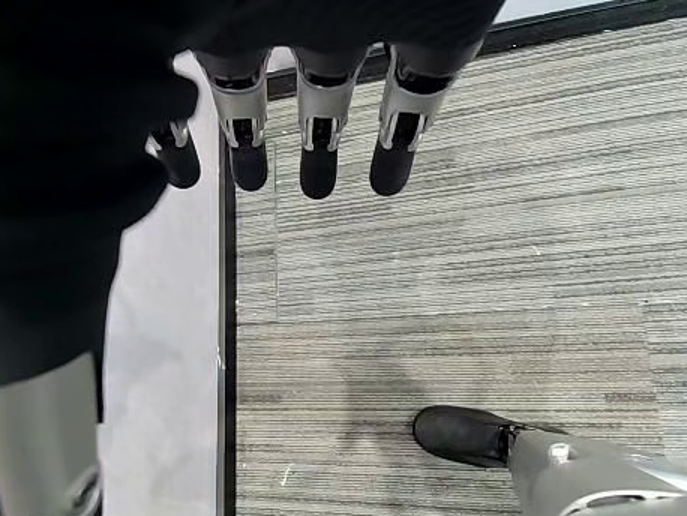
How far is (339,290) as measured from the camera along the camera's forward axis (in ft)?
2.232

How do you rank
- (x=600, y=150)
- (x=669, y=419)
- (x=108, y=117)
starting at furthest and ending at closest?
1. (x=600, y=150)
2. (x=669, y=419)
3. (x=108, y=117)

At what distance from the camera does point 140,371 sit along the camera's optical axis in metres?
0.469

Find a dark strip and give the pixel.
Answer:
[225, 410]

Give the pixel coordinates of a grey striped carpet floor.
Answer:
(453, 290)

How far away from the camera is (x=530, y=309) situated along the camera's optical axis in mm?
627

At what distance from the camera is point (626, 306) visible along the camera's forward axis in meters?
0.610

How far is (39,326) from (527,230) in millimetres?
652

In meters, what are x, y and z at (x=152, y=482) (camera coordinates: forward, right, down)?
(0.470, -0.204, 0.240)

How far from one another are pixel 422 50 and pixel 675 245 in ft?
2.084

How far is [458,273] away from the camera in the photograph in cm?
65.4

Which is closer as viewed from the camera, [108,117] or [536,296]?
[108,117]

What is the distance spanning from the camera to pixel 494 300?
638mm

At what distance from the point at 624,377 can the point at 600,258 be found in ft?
0.469

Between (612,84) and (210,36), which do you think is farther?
(612,84)

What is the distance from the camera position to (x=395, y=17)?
0.090 meters

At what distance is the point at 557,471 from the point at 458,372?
326 mm

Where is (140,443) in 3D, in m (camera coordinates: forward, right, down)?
(0.456, -0.210, 0.192)

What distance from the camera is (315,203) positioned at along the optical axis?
0.720 m
